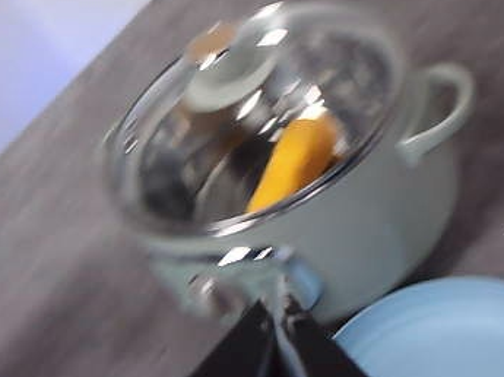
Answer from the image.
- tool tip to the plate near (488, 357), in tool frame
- 13.2 cm to the right, then 17.6 cm down, then 22.9 cm forward
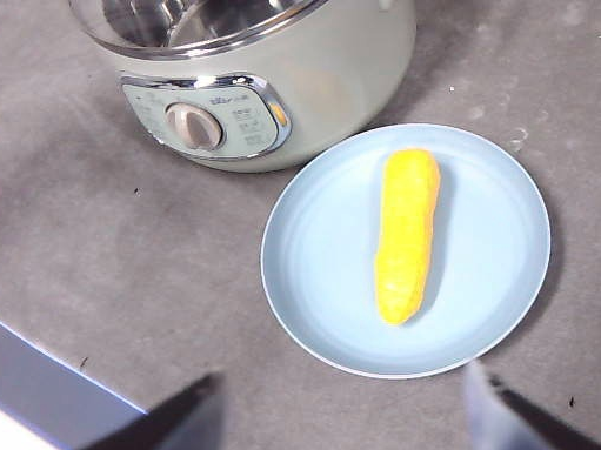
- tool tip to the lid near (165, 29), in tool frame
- 15.8 cm to the left, then 10.8 cm up, then 39.1 cm forward
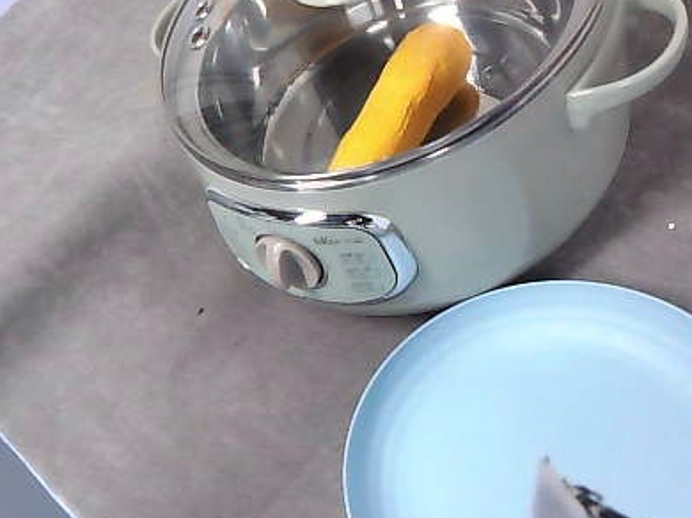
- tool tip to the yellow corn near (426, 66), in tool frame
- 9.2 cm to the right, then 5.5 cm up, then 36.3 cm forward
